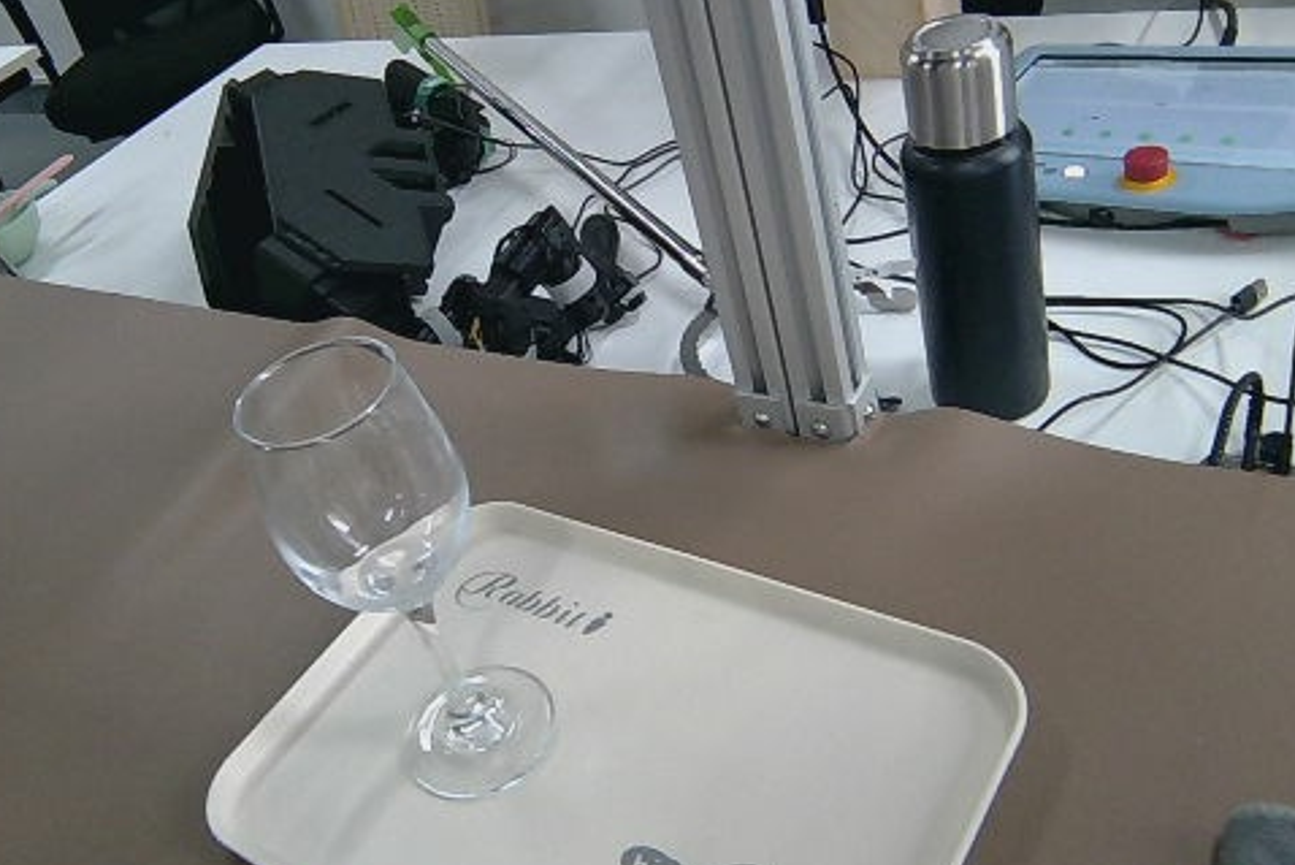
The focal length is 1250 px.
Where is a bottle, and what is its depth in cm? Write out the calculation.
Position in the image: (968, 166)
Edge pixels: (912, 226), (1035, 210)
Span in pixels = sqrt((1035 - 912)^2 + (226 - 210)^2) = 124 px
Real span ≈ 6.6 cm
Depth = focal length * real span / span in pixels = 1250 * 6.6 / 124 = 66.5 cm
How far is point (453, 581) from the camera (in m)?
0.643
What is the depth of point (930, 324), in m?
0.754
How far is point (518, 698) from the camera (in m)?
0.564
